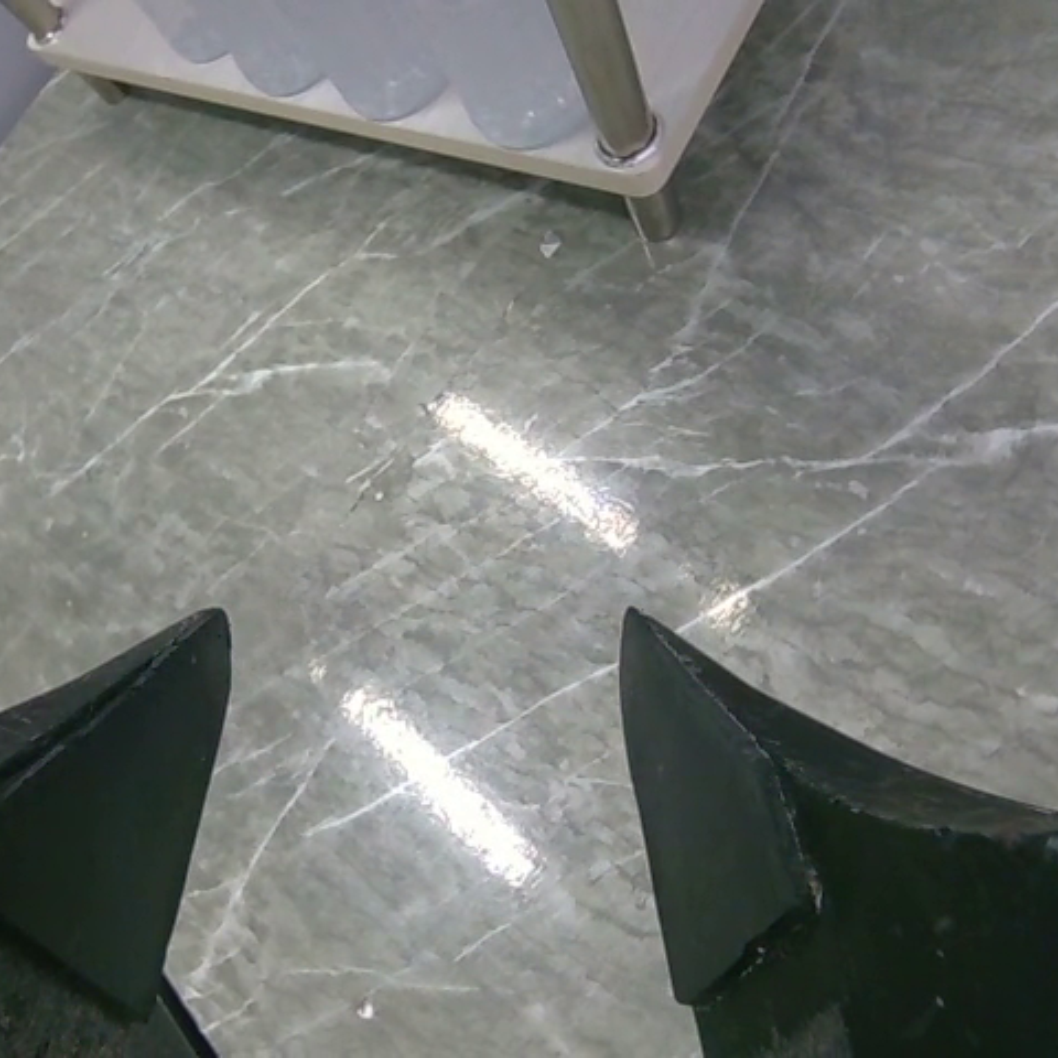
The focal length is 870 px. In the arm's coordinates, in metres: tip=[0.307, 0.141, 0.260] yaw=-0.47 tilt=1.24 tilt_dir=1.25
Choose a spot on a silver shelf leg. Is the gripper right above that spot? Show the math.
Silver shelf leg: at (618, 115)
Where the gripper would land: (680, 749)
Offset right in the image ≈ 0.010 m, ignoring height (the point only appears left of the landing spot because of the viewpoint)
Offset up in the image ≈ 0.249 m
Image right, in the arm's axes = (cos(yaw), sin(yaw)) = (cos(-0.47), sin(-0.47)) = (0.892, -0.453)
Image up, in the arm's axes = (-sin(yaw), cos(yaw)) = (0.453, 0.892)
Move = offset right × image right + offset up × image up = 0.010 × (0.892, -0.453) + 0.249 × (0.453, 0.892) = (0.122, 0.218) m
New position = tip + move = (0.307, 0.141) + (0.122, 0.218) = (0.429, 0.359) m
Length of the move = √(0.122² + 0.218²) = 0.250 m
Lined up (within 0.02 m)? 0.250 ≥ 0.02, so no
